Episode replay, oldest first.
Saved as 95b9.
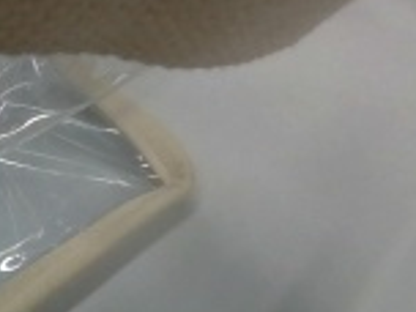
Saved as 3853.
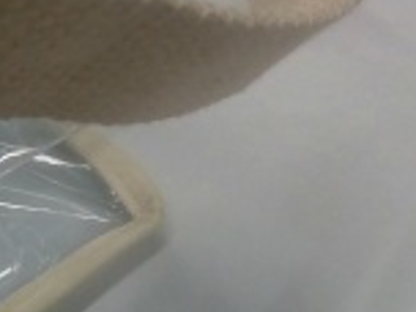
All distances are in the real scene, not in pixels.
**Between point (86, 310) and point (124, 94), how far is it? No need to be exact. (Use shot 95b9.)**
As the crow flies, point (124, 94) to point (86, 310) is 3 inches.

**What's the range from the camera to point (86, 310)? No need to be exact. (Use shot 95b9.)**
Point (86, 310) has a depth from the camera of 6 inches.

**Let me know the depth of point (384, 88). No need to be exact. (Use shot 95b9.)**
Looking through the camera, point (384, 88) is about 9 inches away.

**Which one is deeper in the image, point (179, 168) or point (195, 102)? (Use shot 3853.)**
Between point (195, 102) and point (179, 168), the more distant from the lens is point (179, 168).

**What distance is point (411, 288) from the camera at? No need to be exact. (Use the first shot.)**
Point (411, 288) has a depth from the camera of 7 inches.

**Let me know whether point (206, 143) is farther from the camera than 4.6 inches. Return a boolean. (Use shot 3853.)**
true

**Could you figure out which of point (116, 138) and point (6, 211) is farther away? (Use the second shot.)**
Comparing point (6, 211) and point (116, 138), the more distant object is point (116, 138).

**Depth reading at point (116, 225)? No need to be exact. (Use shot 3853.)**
The estimated depth of point (116, 225) from the camera is 7 inches.

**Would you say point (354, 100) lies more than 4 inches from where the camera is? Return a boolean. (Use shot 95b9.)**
true

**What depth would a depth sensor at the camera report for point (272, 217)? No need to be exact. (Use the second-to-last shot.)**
Point (272, 217) sits 7 inches from the camera.

